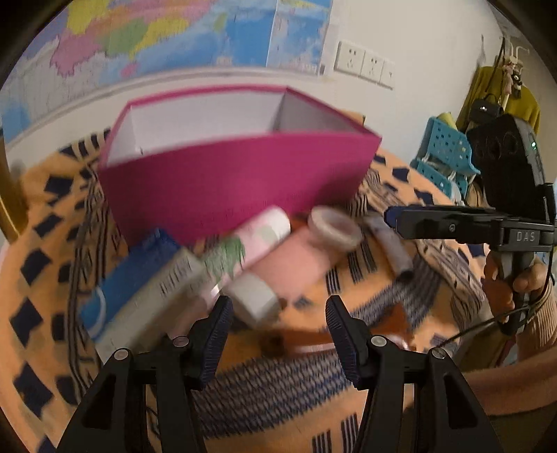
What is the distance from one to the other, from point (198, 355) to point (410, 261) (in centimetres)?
22.1

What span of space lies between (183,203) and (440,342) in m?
0.282

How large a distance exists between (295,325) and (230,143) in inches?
5.91

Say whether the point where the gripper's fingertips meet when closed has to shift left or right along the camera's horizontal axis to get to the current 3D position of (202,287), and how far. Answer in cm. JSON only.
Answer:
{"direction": "left", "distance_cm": 5.6}

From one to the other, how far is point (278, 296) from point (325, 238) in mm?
76

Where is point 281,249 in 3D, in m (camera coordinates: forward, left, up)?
(0.184, -0.002, -0.003)

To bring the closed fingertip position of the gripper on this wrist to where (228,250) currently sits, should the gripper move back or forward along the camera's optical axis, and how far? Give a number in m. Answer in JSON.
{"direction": "forward", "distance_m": 0.044}

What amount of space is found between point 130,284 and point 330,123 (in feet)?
1.051

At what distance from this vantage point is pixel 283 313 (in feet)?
0.561

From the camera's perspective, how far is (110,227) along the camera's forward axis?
19.9 centimetres

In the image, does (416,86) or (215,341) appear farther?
(416,86)

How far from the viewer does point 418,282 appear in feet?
0.688

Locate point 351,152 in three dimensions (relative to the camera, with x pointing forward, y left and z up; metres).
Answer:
(0.213, -0.080, 0.103)

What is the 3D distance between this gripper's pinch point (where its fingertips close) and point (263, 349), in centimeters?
4.9

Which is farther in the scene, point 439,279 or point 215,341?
point 439,279

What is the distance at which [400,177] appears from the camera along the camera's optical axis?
382 mm

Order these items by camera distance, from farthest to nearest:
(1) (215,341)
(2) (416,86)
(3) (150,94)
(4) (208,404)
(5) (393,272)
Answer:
(2) (416,86)
(3) (150,94)
(5) (393,272)
(4) (208,404)
(1) (215,341)

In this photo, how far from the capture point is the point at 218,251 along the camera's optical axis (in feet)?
0.569

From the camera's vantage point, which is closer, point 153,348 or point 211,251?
point 153,348

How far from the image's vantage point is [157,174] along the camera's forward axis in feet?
0.429

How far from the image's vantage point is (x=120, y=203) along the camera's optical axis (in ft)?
0.423

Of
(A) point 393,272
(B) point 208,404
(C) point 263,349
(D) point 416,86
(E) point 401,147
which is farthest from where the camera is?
(E) point 401,147

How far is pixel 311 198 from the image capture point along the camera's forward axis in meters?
0.243

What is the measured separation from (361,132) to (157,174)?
24.3 cm

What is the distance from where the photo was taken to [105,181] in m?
0.109

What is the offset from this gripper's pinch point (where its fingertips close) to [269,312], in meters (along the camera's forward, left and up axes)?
(0.017, 0.007, -0.013)

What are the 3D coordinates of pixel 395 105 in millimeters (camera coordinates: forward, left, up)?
(522, -384, 463)
